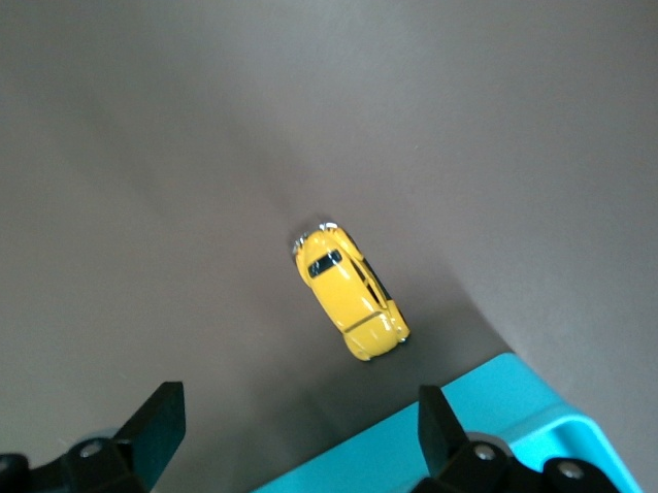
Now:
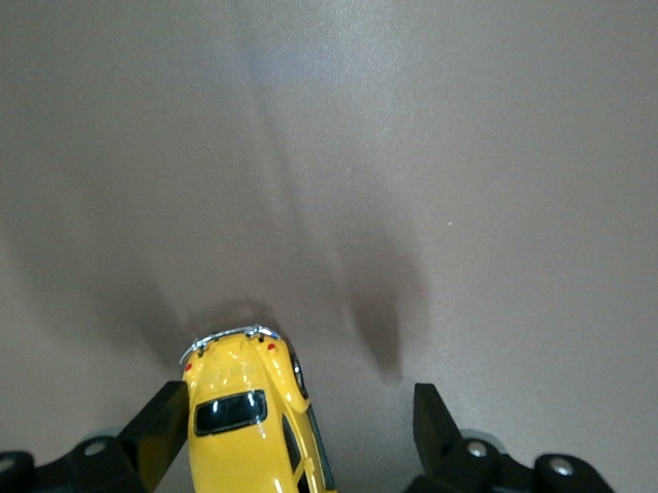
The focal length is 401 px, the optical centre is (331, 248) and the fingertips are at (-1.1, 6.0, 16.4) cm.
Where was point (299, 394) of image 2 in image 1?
[356, 251]
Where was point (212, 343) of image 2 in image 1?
[305, 240]
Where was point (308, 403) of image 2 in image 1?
[363, 256]
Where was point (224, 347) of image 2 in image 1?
[311, 238]
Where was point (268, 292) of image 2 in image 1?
[323, 205]
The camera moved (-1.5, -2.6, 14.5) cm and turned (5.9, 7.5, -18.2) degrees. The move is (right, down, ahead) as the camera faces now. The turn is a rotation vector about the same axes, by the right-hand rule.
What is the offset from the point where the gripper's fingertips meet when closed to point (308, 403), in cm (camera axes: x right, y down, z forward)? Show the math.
Same point in image 1: (363, 256)
Lens distortion: small
With the camera's turn undone = (363, 256) rotated by (-5.9, -7.5, 18.2) degrees = (301, 298)
Shift in y = 298 - 403 = -105 px
Pixels from centre = 298 - 248 = 50 px
Depth = (focal length * move down - pixels from centre * move ahead) / shift = (401 * (-2.6) - 50 * 14.5) / (-105) = (-1042.6 - 725) / (-105) = -1767.6 / (-105) = 16.8 cm
Right of the camera = (x - centre x) * depth / focal length = (308 - 331) * 16.8 / 401 = -1.0 cm
Down from the camera = (y - centre y) * depth / focal length = (403 - 248) * 16.8 / 401 = 6.5 cm
Offset = (right, down, depth) - fingertips = (-1.0, 6.5, 16.8) - (-1.1, 6.0, 16.4) = (0.1, 0.5, 0.4) cm
Between the fingers? yes
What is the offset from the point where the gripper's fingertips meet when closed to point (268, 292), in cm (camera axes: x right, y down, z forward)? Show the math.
Same point in image 1: (323, 205)
Lens distortion: small
With the camera's turn undone = (323, 205) rotated by (-5.9, -7.5, 18.2) degrees = (279, 237)
Shift in y = 237 - 292 = -55 px
Pixels from centre = 237 - 248 = -11 px
Depth = (focal length * move down - pixels from centre * move ahead) / shift = (401 * (-2.6) - (-11) * 14.5) / (-55) = (-1042.6 - (-159.5)) / (-55) = -883.1 / (-55) = 16.1 cm
Right of the camera = (x - centre x) * depth / focal length = (268 - 331) * 16.1 / 401 = -2.5 cm
Down from the camera = (y - centre y) * depth / focal length = (292 - 248) * 16.1 / 401 = 1.8 cm
Offset = (right, down, depth) - fingertips = (-2.5, 1.8, 16.1) - (-1.1, 6.0, 16.4) = (-1.4, -4.2, -0.3) cm
Between the fingers? no
